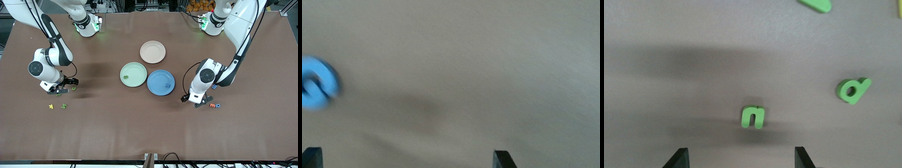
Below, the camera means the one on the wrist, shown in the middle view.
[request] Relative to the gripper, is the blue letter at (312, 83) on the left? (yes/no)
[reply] yes
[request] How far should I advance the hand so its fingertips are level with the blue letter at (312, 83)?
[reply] 3.1 cm
